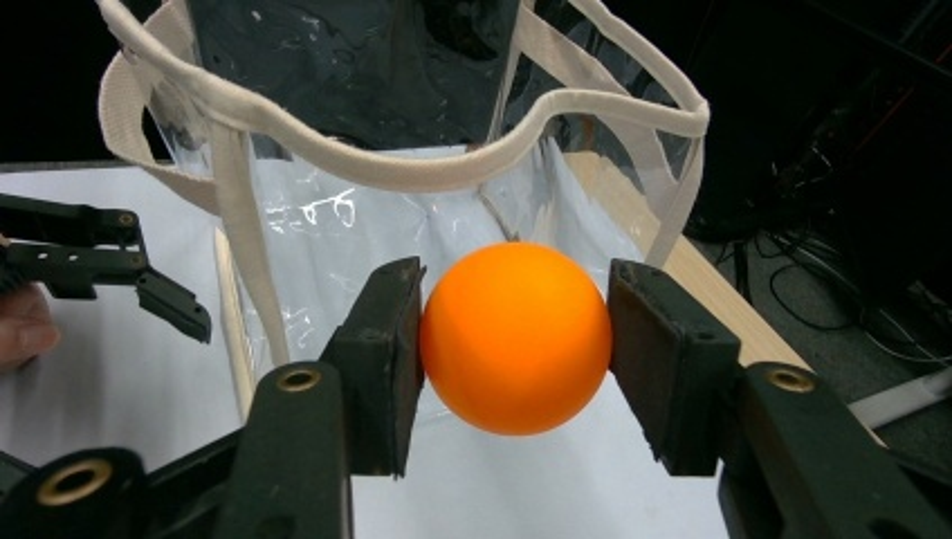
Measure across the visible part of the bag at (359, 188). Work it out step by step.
Real size: about 21.4 cm
Opposite edges: (174, 188), (697, 188)
Apparent size = 697 - 174 = 523 px
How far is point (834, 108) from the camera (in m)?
1.491
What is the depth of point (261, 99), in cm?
12.4
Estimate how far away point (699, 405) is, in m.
0.074
